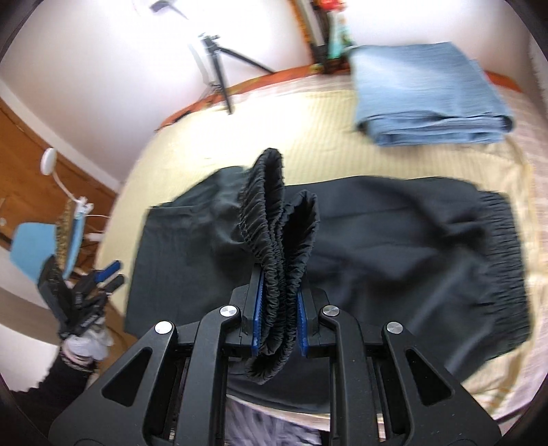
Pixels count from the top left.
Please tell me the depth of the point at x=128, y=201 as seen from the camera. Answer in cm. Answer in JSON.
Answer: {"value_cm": 49.8}
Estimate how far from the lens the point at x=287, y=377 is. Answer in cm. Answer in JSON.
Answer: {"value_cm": 15.9}
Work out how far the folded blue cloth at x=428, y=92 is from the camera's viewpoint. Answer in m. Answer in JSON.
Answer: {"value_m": 0.198}
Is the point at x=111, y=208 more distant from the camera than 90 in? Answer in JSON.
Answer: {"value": false}
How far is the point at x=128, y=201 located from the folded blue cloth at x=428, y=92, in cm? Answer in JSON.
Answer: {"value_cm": 70.7}
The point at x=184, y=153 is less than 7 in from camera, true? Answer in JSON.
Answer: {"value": false}
